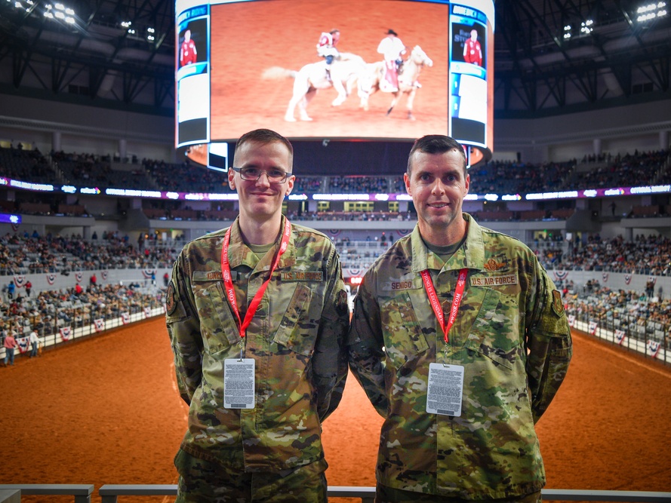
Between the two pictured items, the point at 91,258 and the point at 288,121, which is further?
the point at 91,258

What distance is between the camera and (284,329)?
3489mm

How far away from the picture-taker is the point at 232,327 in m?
3.50

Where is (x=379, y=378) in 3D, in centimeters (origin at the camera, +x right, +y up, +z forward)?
(31, -90, 373)

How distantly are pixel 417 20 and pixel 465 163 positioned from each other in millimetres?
19206

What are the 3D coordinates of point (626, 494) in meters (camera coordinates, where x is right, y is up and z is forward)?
(2.13, -1.78, 3.81)

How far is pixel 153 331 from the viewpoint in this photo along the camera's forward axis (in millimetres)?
27344

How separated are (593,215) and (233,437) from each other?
54.6 meters

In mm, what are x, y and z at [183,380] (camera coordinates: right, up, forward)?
(-1095, -929, 3852)

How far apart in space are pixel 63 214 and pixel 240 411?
167ft

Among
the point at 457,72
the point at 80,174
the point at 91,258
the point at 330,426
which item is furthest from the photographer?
the point at 80,174

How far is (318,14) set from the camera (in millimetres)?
20845

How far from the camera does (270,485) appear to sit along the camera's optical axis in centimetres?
328

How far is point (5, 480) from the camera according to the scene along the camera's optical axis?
9464 millimetres

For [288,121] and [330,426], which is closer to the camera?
[330,426]

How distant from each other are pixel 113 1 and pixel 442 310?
52.8 metres

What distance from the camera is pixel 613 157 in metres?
52.6

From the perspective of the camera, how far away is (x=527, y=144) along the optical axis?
5772 cm

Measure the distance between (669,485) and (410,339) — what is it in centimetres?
843

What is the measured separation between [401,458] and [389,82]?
1947cm

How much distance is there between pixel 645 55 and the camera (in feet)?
148

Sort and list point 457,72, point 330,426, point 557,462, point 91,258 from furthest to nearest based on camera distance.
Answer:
point 91,258 → point 457,72 → point 330,426 → point 557,462

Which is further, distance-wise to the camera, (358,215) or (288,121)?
(358,215)
